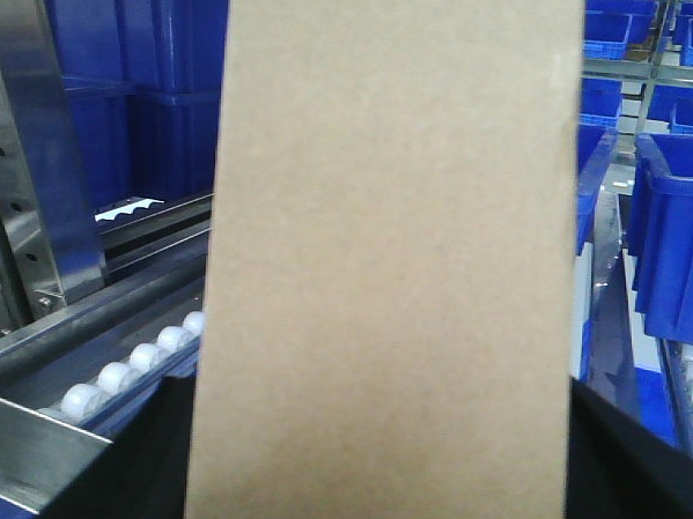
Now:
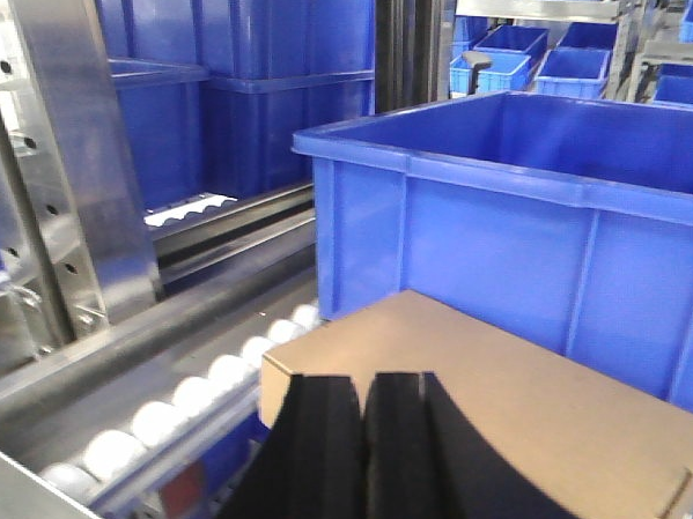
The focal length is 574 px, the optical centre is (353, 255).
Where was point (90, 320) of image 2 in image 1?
[49, 301]
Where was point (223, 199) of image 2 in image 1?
[150, 202]
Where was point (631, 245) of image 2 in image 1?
hidden
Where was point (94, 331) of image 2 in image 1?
[51, 311]
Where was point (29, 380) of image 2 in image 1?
[6, 347]
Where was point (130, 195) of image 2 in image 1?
[82, 194]
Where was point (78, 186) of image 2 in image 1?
[40, 186]
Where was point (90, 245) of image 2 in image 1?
[51, 236]
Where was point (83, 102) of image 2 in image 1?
[44, 116]
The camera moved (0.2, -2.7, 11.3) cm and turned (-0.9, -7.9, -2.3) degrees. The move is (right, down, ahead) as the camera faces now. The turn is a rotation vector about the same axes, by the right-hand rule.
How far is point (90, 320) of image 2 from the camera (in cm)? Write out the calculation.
Match in image 1: (49, 301)
Lens distortion: small
With the camera's turn undone = (49, 301) rotated by (0.9, 7.9, 2.3) degrees = (143, 279)
Parallax in x = 143 − 90 = 53 px
Pixels from centre = 143 − 353 = -210 px
Depth = (focal length × move right − pixels from centre × move ahead) ÷ parallax = (574 × 0.2 − (-210) × 11.3) ÷ 53 = (114.8 − (-2373)) ÷ 53 = 2487.8 ÷ 53 = 46.9 cm
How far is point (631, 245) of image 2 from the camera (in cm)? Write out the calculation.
Match in image 1: hidden, so can't triangulate
Depth ≈ 35.4 cm
